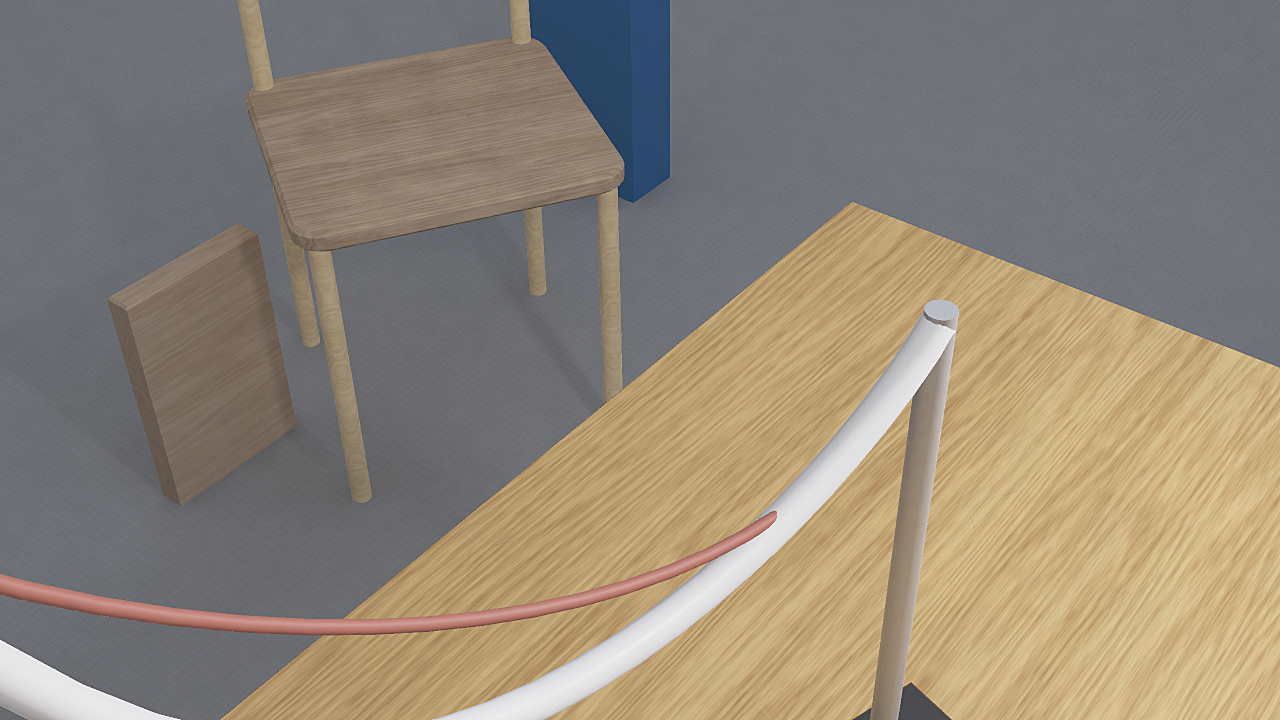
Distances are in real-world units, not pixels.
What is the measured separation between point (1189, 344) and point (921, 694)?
37.5 cm

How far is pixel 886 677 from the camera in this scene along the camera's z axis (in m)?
0.68

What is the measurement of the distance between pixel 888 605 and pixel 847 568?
21.1cm

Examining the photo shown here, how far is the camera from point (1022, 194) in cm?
276.5

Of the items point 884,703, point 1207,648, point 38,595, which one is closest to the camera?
point 38,595

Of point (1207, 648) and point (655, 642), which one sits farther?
point (1207, 648)

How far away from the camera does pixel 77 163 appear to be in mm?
2885

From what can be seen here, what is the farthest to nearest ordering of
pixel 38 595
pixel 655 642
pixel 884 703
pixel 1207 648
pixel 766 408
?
pixel 766 408 → pixel 1207 648 → pixel 884 703 → pixel 655 642 → pixel 38 595

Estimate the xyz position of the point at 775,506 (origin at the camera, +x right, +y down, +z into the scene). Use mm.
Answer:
(50, 54, 565)

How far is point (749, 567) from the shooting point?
1.836 feet

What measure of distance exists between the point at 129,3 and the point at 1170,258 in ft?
7.47

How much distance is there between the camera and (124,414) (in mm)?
2321

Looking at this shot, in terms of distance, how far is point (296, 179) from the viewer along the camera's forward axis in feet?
6.47

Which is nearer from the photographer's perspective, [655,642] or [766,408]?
[655,642]

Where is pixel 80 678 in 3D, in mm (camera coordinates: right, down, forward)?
(-703, 400, 1927)

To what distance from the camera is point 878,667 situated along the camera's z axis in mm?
683

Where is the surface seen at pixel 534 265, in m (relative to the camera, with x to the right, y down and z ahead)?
(-0.172, -0.154, 2.505)

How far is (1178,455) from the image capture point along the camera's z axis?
3.069 feet

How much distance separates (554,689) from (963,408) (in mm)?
505

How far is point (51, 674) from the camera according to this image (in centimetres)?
39.6

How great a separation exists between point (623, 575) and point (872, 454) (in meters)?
0.18

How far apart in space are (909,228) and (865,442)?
1.941 feet
